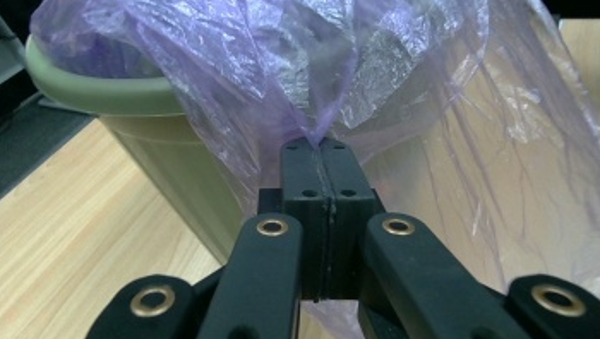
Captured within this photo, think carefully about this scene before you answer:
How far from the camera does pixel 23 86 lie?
74.68 inches

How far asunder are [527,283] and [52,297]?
0.351 metres

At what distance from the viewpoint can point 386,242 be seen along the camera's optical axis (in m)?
0.072

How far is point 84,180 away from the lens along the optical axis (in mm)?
401

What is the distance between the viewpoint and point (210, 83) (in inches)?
4.51

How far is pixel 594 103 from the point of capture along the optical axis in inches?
13.74

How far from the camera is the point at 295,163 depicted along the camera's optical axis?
9.8 cm

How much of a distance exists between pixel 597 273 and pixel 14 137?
218.5cm

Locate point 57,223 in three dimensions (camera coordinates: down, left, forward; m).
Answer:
(0.054, 0.243, 0.361)

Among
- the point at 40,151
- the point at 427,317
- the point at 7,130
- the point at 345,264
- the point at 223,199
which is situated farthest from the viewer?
the point at 7,130

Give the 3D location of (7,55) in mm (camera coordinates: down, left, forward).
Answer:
(-540, 1384, 1676)

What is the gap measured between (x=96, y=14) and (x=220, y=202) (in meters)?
0.093

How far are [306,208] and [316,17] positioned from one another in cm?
8.5

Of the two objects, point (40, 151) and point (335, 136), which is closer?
point (335, 136)

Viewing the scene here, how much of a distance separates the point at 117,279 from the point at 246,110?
25.5 cm

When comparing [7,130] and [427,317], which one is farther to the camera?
[7,130]

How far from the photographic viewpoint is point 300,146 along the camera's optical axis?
0.362 feet

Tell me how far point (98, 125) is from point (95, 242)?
20.5 cm

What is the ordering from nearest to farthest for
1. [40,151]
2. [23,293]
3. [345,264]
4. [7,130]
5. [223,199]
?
[345,264]
[223,199]
[23,293]
[40,151]
[7,130]

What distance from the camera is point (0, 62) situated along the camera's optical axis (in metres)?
1.657

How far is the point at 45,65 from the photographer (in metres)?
0.130

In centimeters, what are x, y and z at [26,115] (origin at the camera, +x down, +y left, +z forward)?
(-28.4, 144.0, 187.5)

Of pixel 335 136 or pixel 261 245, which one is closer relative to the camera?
pixel 261 245
